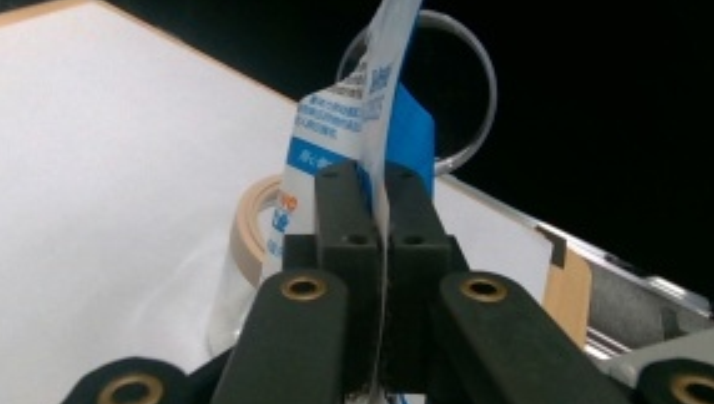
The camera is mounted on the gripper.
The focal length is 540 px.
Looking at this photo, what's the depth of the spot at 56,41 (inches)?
About 18.4 in.
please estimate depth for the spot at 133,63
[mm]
About 481 mm.
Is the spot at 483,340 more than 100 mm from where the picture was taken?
Nope.
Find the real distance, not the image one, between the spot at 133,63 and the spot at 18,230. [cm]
About 22.5 cm.
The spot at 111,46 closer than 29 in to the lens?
Yep.
